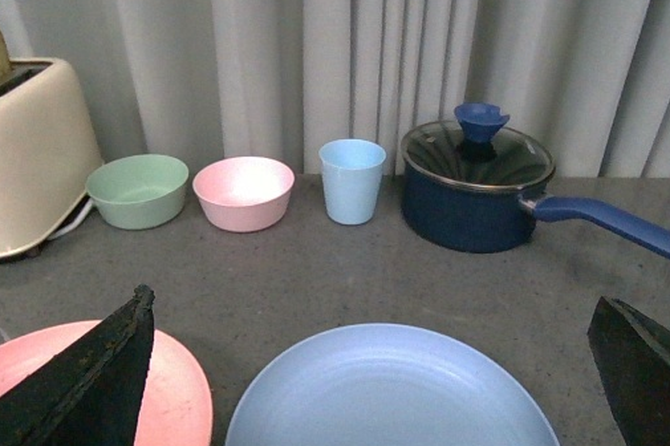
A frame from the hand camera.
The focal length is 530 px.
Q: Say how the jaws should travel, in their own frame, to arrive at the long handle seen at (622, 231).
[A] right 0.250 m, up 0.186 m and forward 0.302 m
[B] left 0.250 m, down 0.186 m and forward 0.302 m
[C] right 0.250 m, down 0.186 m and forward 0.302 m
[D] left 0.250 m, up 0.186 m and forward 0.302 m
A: C
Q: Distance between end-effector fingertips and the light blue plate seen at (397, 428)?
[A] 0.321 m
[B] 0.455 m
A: A
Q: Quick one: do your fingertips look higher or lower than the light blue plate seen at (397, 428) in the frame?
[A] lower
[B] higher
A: B
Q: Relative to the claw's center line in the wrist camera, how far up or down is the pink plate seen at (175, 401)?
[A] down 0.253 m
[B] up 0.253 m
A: A
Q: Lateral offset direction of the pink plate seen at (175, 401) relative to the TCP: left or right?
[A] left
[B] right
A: A
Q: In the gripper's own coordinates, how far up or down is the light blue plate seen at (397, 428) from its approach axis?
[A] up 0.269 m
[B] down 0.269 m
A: B
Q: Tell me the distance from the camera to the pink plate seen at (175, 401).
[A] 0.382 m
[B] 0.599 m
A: A
